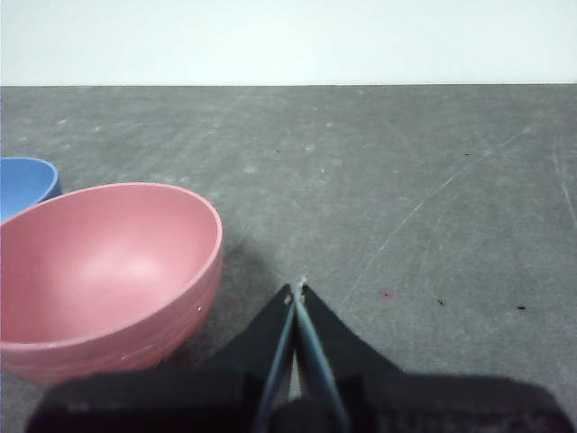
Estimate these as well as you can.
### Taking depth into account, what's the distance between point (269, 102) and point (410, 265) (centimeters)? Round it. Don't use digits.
Forty-five centimetres

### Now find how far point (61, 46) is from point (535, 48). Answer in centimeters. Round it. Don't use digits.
Eighty-six centimetres

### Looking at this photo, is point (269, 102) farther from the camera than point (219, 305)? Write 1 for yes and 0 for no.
1

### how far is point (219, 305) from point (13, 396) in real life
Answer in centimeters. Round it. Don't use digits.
Thirteen centimetres

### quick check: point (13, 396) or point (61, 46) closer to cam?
Point (13, 396)

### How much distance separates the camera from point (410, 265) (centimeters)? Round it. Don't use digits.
Thirty-two centimetres

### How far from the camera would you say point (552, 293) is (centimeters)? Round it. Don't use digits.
Twenty-nine centimetres

